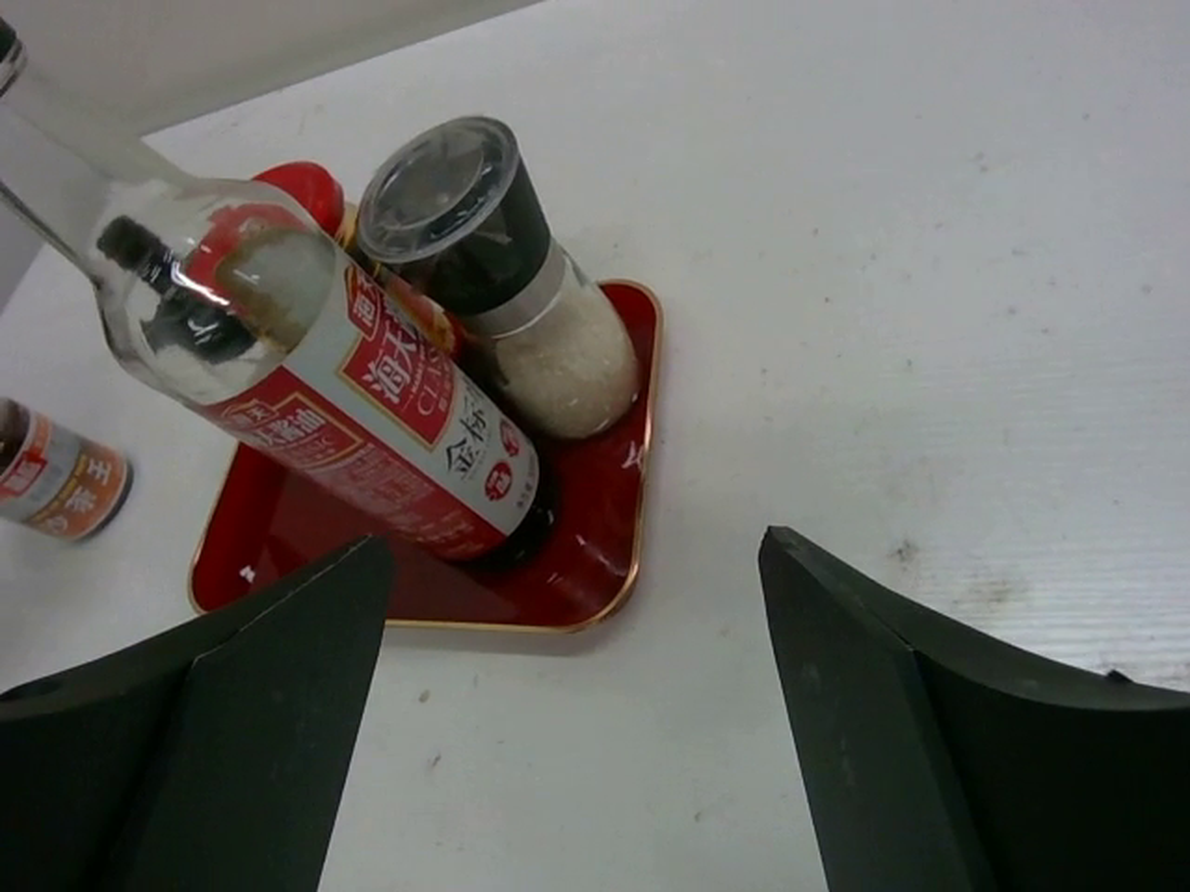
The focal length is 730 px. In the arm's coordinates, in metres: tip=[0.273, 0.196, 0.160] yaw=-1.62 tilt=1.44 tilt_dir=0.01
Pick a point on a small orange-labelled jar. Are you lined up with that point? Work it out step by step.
Small orange-labelled jar: at (58, 476)
Going straight down, the gripper lands at: (737, 698)
Gap right in the picture ≈ -0.359 m
Gap up in the picture ≈ 0.143 m
Picture right, in the arm's axes = (cos(yaw), sin(yaw)) = (cos(-1.62), sin(-1.62)) = (-0.049, -0.999)
Picture up, in the arm's axes = (-sin(yaw), cos(yaw)) = (0.999, -0.049)
Move = gap right × picture right + gap up × picture up = -0.359 × (-0.049, -0.999) + 0.143 × (0.999, -0.049) = (0.160, 0.352) m
New position = tip + move = (0.273, 0.196) + (0.160, 0.352) = (0.433, 0.548) m
Length of the move = √(0.160² + 0.352²) = 0.387 m
Lined up (within 0.02 m)? 0.387 ≥ 0.02, so no
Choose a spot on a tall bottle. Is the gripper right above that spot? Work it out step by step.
Tall bottle: at (317, 381)
Going straight down, the gripper lands at: (737, 698)
Gap right in the picture ≈ -0.075 m
Gap up in the picture ≈ 0.060 m
Picture right, in the arm's axes = (cos(yaw), sin(yaw)) = (cos(-1.62), sin(-1.62)) = (-0.049, -0.999)
Picture up, in the arm's axes = (-sin(yaw), cos(yaw)) = (0.999, -0.049)
Move = gap right × picture right + gap up × picture up = -0.075 × (-0.049, -0.999) + 0.060 × (0.999, -0.049) = (0.064, 0.072) m
New position = tip + move = (0.273, 0.196) + (0.064, 0.072) = (0.337, 0.268) m
Length of the move = √(0.064² + 0.072²) = 0.096 m
Lined up (within 0.02 m)? 0.096 ≥ 0.02, so no
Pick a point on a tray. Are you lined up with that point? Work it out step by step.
Tray: at (592, 530)
Going straight down, the gripper lands at: (737, 698)
Gap right in the picture ≈ -0.054 m
Gap up in the picture ≈ 0.073 m
Picture right, in the arm's axes = (cos(yaw), sin(yaw)) = (cos(-1.62), sin(-1.62)) = (-0.049, -0.999)
Picture up, in the arm's axes = (-sin(yaw), cos(yaw)) = (0.999, -0.049)
Move = gap right × picture right + gap up × picture up = -0.054 × (-0.049, -0.999) + 0.073 × (0.999, -0.049) = (0.076, 0.050) m
New position = tip + move = (0.273, 0.196) + (0.076, 0.050) = (0.349, 0.246) m
Length of the move = √(0.076² + 0.050²) = 0.091 m
Lined up (within 0.02 m)? 0.091 ≥ 0.02, so no
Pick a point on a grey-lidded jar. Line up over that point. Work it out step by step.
Grey-lidded jar: at (491, 279)
Going straight down, the gripper lands at: (737, 698)
Gap right in the picture ≈ -0.044 m
Gap up in the picture ≈ 0.117 m
Picture right, in the arm's axes = (cos(yaw), sin(yaw)) = (cos(-1.62), sin(-1.62)) = (-0.049, -0.999)
Picture up, in the arm's axes = (-sin(yaw), cos(yaw)) = (0.999, -0.049)
Move = gap right × picture right + gap up × picture up = -0.044 × (-0.049, -0.999) + 0.117 × (0.999, -0.049) = (0.119, 0.038) m
New position = tip + move = (0.273, 0.196) + (0.119, 0.038) = (0.392, 0.234) m
Length of the move = √(0.119² + 0.038²) = 0.125 m
Lined up before moving (within 0.02 m)? 0.125 ≥ 0.02, so no
